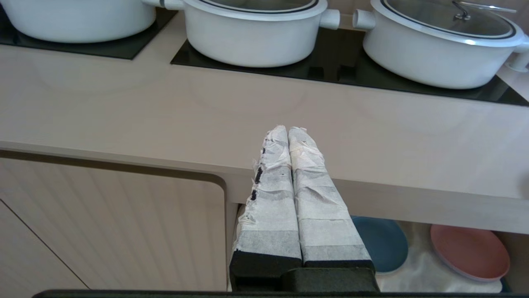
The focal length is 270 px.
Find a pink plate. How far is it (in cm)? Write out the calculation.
Pixel: (469, 252)
Edges: (434, 250), (509, 258)
Size in the image = sqrt((509 - 434)^2 + (258 - 250)^2) = 75 px
True size ≈ 19.7 cm
Distance = focal length * true size / size in the image = 270 * 19.7 / 75 = 70.9 cm
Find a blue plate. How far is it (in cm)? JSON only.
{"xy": [382, 244], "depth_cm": 77.5}
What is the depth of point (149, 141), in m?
0.393
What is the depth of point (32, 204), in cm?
45.8
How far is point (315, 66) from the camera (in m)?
0.617
